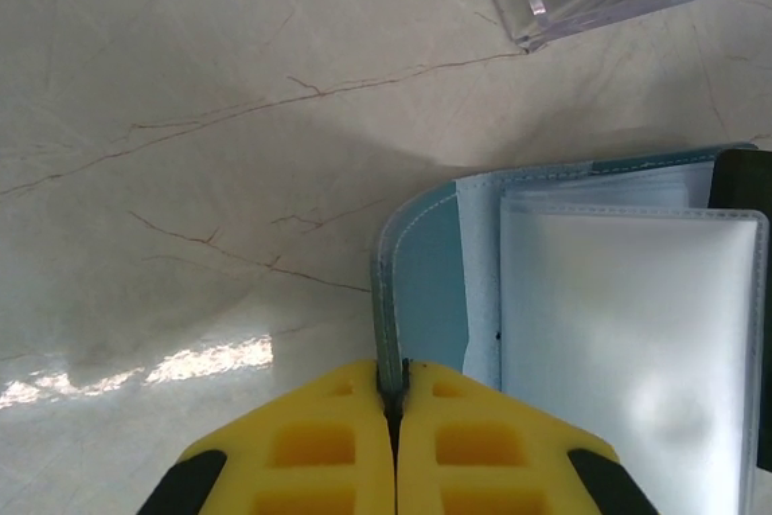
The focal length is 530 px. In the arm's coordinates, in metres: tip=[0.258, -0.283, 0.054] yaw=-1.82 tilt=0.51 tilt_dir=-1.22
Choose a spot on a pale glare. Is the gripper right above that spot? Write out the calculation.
Pale glare: at (221, 359)
Going straight down, the gripper lands at: (329, 317)
Offset right in the image ≈ -0.025 m
Offset up in the image ≈ -0.005 m
Image right, in the arm's axes = (cos(yaw), sin(yaw)) = (cos(-1.82), sin(-1.82)) = (-0.247, -0.969)
Image up, in the arm's axes = (-sin(yaw), cos(yaw)) = (0.969, -0.247)
Move = offset right · image right + offset up · image up = -0.025 · (-0.247, -0.969) + (-0.005) · (0.969, -0.247) = (0.001, 0.025) m
Target = tip + move = (0.258, -0.283) + (0.001, 0.025) = (0.259, -0.258) m
Length of the move = √(0.001² + 0.025²) = 0.025 m
Lined up (within 0.02 m)? 0.025 ≥ 0.02, so no
